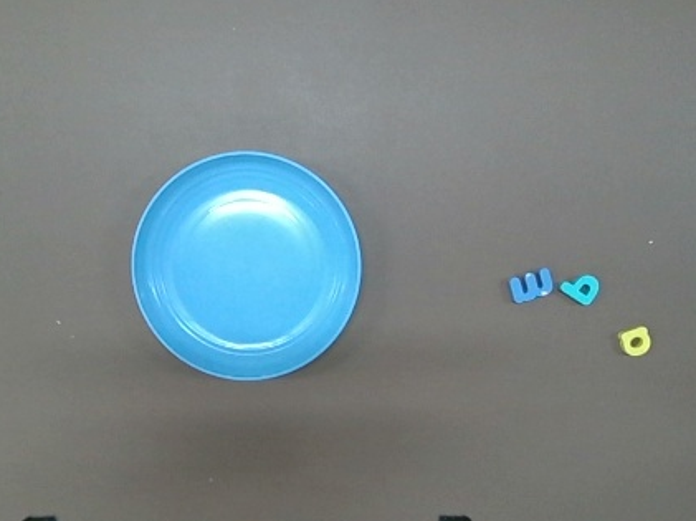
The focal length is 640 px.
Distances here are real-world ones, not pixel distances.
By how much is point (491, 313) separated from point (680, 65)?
0.879 feet

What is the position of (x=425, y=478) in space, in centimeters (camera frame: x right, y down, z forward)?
(7.2, 20.4, 59.7)

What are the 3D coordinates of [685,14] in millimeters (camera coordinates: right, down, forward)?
(288, -211, 584)

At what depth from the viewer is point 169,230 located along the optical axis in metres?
0.547

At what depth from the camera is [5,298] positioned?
0.554m

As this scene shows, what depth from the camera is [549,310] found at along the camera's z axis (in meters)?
0.595

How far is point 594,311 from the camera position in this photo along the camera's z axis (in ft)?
1.962

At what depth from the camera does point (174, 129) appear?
1.822 feet

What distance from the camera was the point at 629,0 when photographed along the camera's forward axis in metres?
0.579

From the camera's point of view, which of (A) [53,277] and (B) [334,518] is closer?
(A) [53,277]

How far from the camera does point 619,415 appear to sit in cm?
60.8

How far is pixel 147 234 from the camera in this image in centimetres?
54.0

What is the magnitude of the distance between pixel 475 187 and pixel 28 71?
404 millimetres

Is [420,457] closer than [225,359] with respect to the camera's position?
No

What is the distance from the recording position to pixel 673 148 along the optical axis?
59.2 centimetres

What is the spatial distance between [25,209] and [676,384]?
61.3 centimetres

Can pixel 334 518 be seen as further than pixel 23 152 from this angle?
Yes

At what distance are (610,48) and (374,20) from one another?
0.676 ft

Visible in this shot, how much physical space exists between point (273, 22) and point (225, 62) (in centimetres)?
5.3

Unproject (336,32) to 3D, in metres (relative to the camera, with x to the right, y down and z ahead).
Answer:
(-0.011, -0.196, 0.560)

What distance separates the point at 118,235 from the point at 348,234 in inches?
8.05
